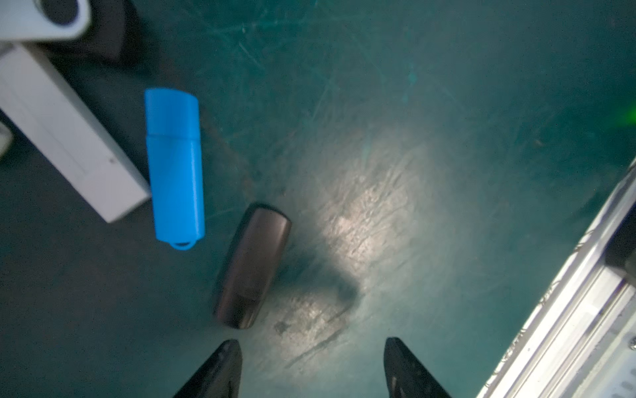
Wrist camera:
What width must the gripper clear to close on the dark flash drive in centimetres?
2.0cm
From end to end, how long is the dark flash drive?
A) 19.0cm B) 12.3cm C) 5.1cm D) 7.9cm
C
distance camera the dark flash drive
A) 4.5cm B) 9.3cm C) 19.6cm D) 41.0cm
B
